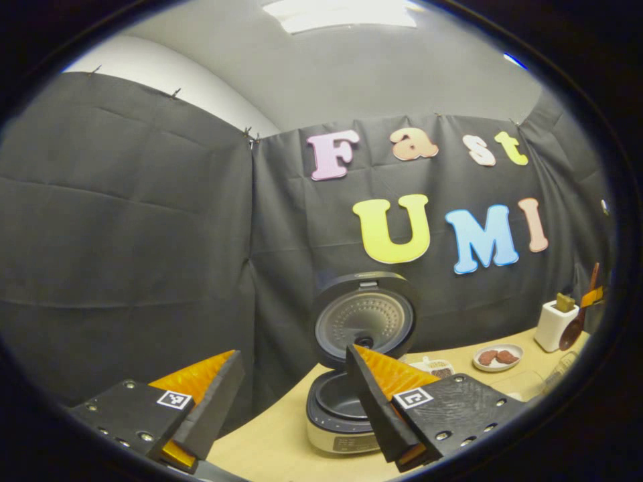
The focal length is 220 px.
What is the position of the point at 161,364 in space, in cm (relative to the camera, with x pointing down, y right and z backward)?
(50.4, -54.3, -47.0)

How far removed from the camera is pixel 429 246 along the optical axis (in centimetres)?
87.6

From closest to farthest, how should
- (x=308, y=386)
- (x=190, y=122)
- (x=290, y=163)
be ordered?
(x=308, y=386), (x=190, y=122), (x=290, y=163)

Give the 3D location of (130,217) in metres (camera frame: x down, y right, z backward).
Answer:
(-0.094, -0.646, -0.511)

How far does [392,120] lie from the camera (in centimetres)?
108.9

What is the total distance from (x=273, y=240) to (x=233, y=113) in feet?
6.729

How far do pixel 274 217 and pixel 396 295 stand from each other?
2.796ft

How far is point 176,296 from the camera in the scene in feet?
2.074

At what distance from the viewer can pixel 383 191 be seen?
987mm

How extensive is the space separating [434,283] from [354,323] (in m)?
0.597

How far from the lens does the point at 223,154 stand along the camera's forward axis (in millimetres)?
1020

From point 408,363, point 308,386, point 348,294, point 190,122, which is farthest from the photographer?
point 190,122

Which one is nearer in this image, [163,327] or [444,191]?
[163,327]

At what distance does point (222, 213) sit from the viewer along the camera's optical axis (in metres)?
0.950

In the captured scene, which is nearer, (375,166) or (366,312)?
(366,312)

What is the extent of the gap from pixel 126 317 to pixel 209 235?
1.791 feet

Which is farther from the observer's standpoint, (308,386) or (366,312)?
(308,386)

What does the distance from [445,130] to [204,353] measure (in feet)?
5.948

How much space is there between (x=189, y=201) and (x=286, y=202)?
1.635 ft

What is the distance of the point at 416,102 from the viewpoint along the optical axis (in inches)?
81.64

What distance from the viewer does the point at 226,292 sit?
872mm

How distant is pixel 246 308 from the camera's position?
0.952 metres

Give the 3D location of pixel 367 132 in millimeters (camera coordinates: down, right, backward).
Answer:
(-726, 292, -1105)
